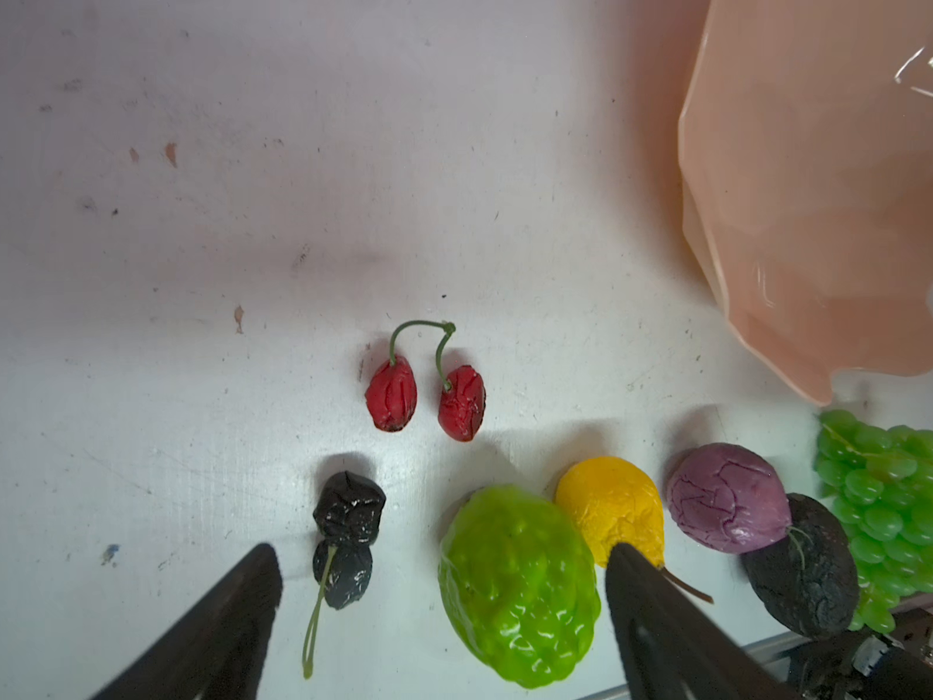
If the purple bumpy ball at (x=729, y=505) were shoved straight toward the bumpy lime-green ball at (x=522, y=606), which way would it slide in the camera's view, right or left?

left

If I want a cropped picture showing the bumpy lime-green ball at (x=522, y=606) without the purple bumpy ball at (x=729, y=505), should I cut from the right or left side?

right

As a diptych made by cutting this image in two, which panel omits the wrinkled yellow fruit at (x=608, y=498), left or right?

left

